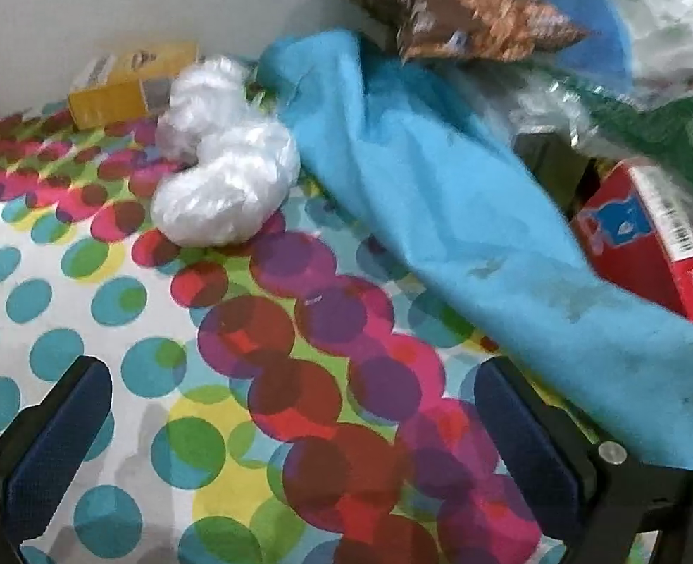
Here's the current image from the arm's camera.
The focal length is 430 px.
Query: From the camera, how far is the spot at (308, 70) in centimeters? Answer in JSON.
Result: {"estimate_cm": 21}
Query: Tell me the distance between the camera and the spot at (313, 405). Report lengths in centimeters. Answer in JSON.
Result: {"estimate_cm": 14}
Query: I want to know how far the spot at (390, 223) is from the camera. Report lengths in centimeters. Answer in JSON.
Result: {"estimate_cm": 15}
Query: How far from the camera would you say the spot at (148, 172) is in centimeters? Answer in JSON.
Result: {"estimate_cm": 20}
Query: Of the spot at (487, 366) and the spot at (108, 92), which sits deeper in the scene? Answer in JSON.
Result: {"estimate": "spot at (108, 92)"}
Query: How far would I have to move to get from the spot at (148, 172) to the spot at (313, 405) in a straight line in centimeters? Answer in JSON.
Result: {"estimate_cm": 15}
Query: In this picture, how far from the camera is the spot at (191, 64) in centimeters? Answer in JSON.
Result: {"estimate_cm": 22}
